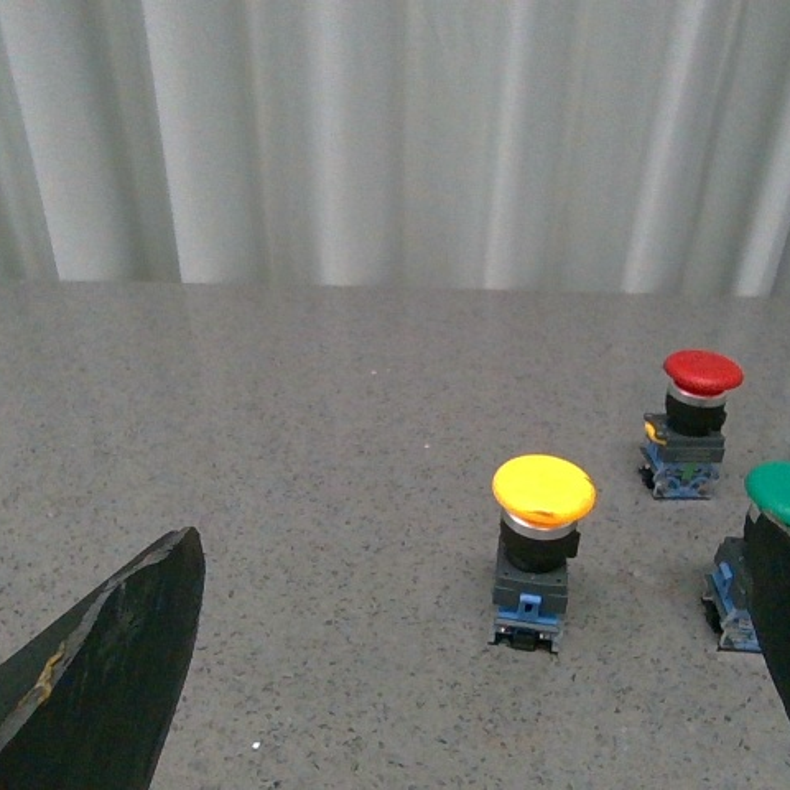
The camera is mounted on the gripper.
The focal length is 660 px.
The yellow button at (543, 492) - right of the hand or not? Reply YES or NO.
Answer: YES.
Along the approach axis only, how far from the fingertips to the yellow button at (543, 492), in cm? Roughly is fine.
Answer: About 12 cm.
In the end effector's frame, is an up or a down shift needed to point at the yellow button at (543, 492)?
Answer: Down.
